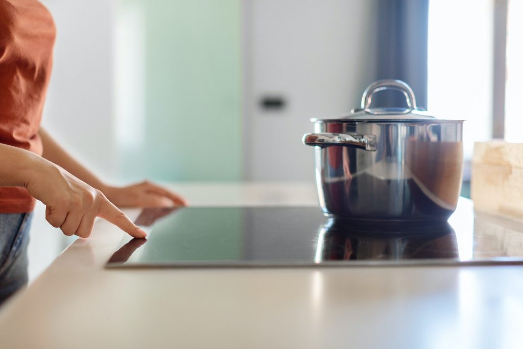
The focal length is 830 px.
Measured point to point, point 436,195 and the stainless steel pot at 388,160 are 8.8 cm apart.
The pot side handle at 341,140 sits 110.3 cm from the camera.
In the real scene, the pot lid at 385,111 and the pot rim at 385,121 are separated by 7.8 cm, point to point.
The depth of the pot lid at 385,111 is 116.9 cm.
